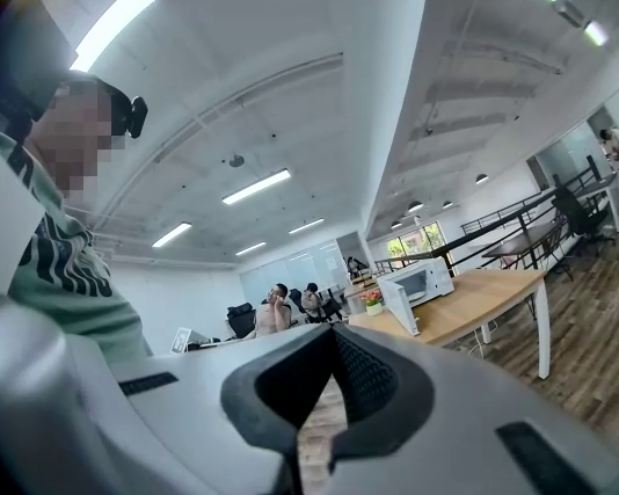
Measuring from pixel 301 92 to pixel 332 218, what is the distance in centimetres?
478.4

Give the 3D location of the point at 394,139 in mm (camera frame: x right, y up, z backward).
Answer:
(792, 1043, -1388)

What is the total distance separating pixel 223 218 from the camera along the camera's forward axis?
495.1 cm

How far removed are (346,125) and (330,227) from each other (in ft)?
13.040

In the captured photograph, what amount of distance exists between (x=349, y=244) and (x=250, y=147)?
15.435 ft

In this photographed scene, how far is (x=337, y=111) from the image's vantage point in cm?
251.3

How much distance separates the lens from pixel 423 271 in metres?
1.044

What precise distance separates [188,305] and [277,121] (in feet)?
16.234

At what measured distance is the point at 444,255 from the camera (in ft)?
5.288

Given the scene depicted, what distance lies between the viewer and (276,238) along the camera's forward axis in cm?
663.0

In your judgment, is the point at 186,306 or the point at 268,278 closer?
the point at 186,306

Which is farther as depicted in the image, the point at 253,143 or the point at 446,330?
the point at 253,143

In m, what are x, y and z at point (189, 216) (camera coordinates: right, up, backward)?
(-3.145, 0.783, -4.195)

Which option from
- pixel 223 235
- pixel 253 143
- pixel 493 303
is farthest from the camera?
pixel 223 235

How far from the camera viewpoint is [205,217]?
454.1 cm

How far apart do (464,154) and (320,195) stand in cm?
562.7

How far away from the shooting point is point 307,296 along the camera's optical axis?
3.392m

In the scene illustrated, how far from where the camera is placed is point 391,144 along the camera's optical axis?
146.1 centimetres

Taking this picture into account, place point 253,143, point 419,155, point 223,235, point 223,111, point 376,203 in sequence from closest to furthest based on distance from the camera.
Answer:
point 223,111
point 253,143
point 376,203
point 419,155
point 223,235

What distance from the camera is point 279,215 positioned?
604.5 cm

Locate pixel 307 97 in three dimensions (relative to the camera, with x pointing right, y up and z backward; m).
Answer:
(-0.095, 2.216, -2.137)

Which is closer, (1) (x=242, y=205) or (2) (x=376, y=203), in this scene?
(2) (x=376, y=203)

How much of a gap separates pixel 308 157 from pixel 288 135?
2.805 ft
